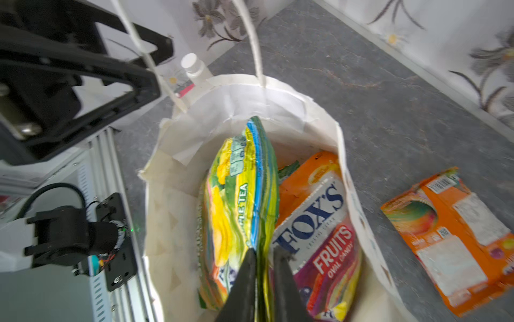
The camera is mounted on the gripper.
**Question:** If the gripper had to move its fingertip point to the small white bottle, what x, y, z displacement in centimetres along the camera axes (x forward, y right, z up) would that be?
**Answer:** 32.6, -15.4, 23.2

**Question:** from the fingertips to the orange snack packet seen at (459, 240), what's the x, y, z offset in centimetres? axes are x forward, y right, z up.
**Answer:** 16.7, 28.3, -6.6

